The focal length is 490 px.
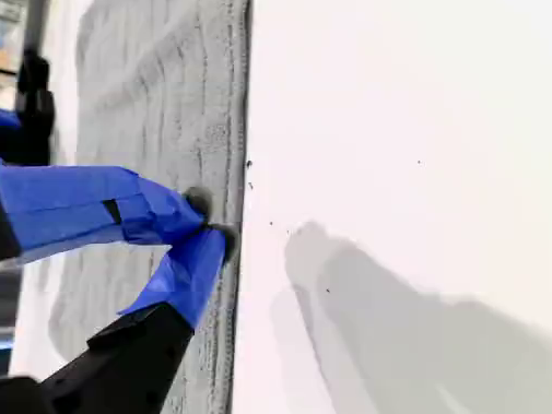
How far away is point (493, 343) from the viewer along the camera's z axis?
3.93 inches

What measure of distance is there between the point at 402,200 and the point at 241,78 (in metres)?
0.089

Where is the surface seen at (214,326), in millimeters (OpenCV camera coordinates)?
(-23, 44, 184)

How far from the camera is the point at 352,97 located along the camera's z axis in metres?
0.135

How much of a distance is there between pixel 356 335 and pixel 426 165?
4.7 cm

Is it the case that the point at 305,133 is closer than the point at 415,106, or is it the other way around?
the point at 415,106

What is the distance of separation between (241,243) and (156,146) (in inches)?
3.84

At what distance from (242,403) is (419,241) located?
93mm

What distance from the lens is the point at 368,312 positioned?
12.7cm

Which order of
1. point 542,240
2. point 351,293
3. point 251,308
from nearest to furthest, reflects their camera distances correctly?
point 542,240, point 351,293, point 251,308

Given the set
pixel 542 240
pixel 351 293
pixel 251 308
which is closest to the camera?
pixel 542 240

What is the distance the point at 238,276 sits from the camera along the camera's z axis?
18.0 centimetres

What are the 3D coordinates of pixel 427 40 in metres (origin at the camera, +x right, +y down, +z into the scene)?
(0.035, -0.039, 0.115)

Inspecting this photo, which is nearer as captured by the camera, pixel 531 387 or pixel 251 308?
pixel 531 387

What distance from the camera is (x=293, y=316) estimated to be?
15.1 centimetres

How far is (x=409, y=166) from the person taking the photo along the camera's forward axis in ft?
0.389

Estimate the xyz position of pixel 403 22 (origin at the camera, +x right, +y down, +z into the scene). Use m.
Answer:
(0.031, -0.045, 0.121)

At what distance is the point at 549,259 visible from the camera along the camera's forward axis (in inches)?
3.63

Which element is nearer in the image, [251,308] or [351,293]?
[351,293]

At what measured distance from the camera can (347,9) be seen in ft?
0.452

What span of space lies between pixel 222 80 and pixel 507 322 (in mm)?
137

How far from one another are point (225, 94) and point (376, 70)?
78 mm

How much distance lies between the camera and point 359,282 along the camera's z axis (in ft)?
0.427
